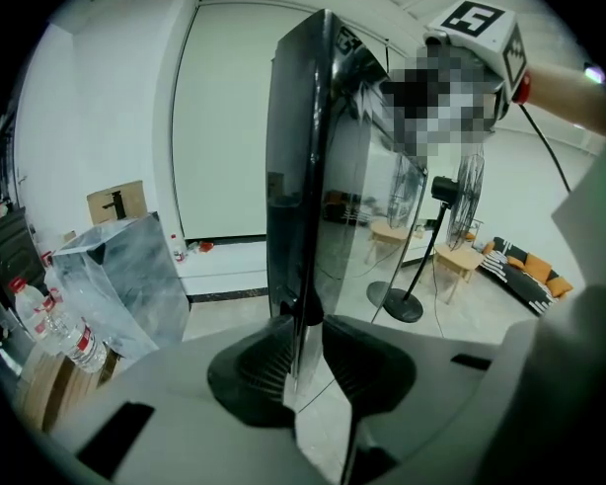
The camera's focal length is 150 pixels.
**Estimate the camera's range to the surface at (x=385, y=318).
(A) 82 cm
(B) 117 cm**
B

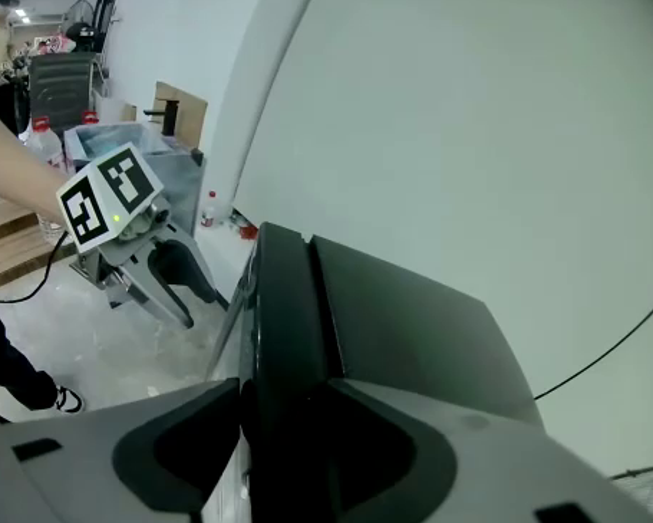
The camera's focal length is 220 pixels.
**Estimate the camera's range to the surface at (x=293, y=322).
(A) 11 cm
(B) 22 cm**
A

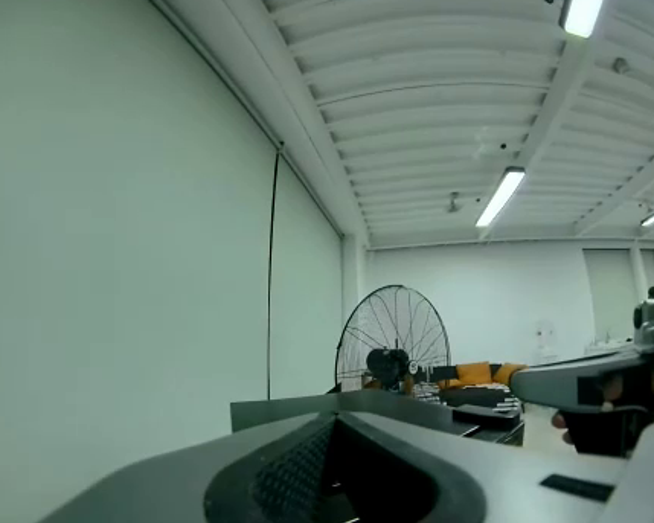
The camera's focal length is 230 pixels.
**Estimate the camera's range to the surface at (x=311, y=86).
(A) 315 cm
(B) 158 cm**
B

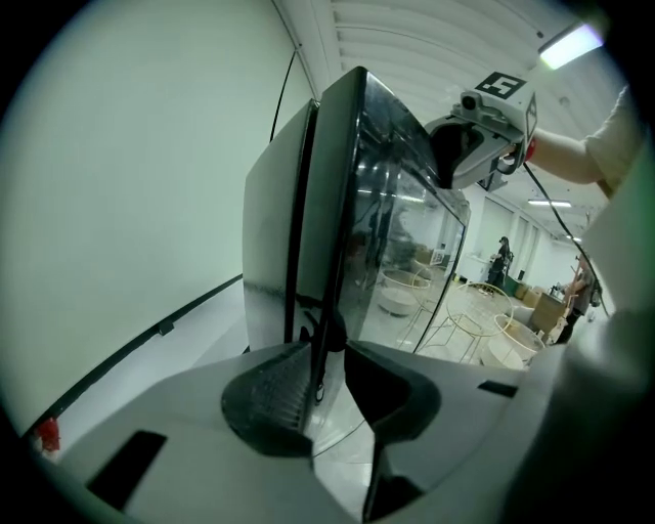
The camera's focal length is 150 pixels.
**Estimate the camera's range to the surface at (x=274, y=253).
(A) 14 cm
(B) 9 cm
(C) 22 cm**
A

